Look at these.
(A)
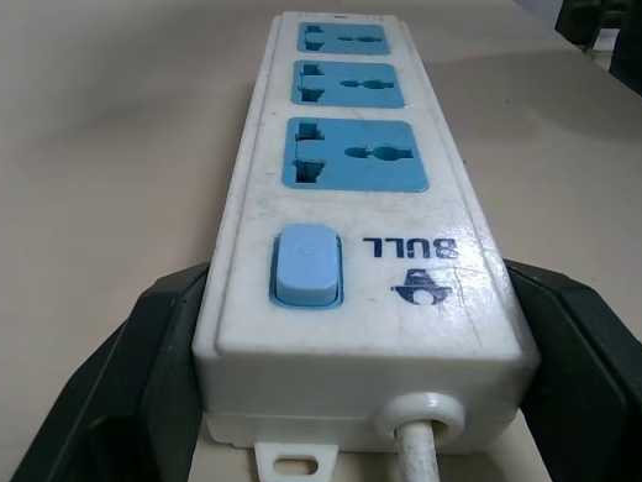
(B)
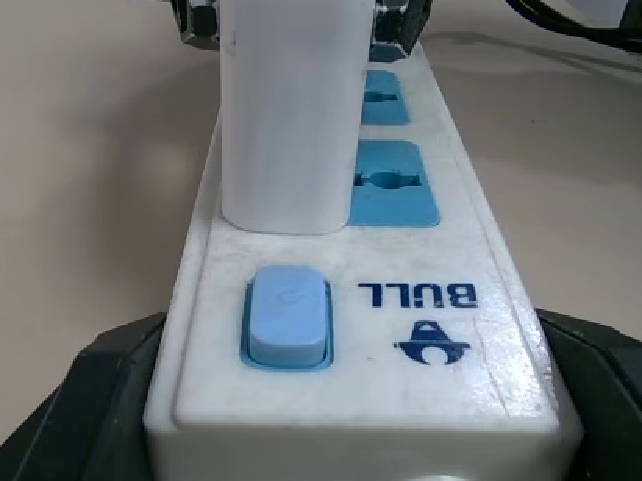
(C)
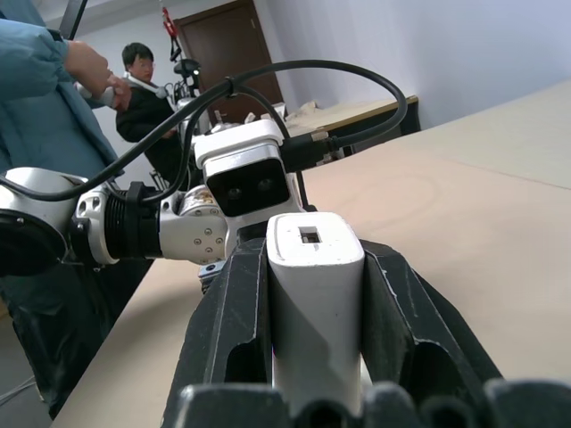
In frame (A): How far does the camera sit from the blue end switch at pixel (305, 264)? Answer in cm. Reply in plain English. The estimated depth of the blue end switch at pixel (305, 264) from the camera is 8.3 cm.
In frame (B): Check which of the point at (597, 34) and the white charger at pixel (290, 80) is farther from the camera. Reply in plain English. Of the two, the point at (597, 34) and the white charger at pixel (290, 80), the farther is the point at (597, 34).
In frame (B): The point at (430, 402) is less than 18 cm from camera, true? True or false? True.
